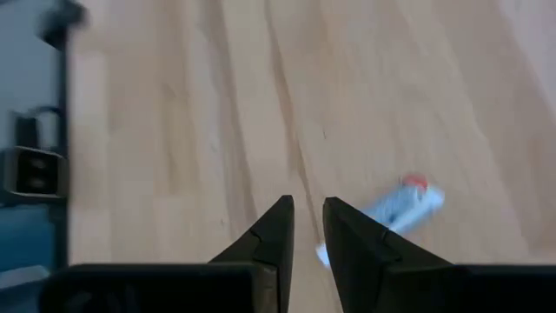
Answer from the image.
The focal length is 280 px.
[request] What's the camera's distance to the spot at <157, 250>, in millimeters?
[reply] Maybe 244 millimeters.
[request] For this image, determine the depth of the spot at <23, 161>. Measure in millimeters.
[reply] The spot at <23, 161> sits about 240 millimeters away.
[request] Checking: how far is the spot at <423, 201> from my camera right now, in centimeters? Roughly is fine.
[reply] The depth is 20 centimeters.
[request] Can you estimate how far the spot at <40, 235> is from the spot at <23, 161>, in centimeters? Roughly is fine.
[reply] About 8 centimeters.
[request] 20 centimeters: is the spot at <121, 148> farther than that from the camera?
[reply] yes
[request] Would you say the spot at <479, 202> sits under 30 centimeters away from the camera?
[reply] yes
